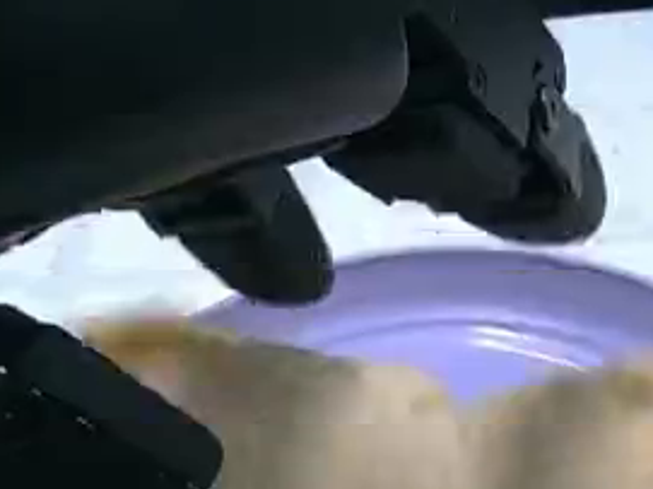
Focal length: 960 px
Which is at a greater distance from the camera, the spot at (348, 345) or the spot at (124, 215)? Answer: Of the spot at (348, 345) and the spot at (124, 215), the one sitting further away is the spot at (124, 215).
The spot at (406, 263) closer than 25 inches to the lens? (yes/no) Answer: Yes
How far is the spot at (348, 266) from the spot at (162, 285)? (Unit: inches) Answer: The straight-line distance between the spot at (348, 266) and the spot at (162, 285) is 3.4 inches.
Find the distance between the spot at (51, 287) and the camera. (Unit: inches) Answer: As far as I can tell, the spot at (51, 287) is 14.4 inches from the camera.
Compare the depth of the spot at (622, 198) and the spot at (348, 266); which is closer to the camera? Answer: Between the spot at (622, 198) and the spot at (348, 266), the one that comes first in depth is the spot at (348, 266).
Say the depth of the spot at (162, 285). (Unit: inches) Answer: The spot at (162, 285) lies at roughly 14.0 inches from the camera.
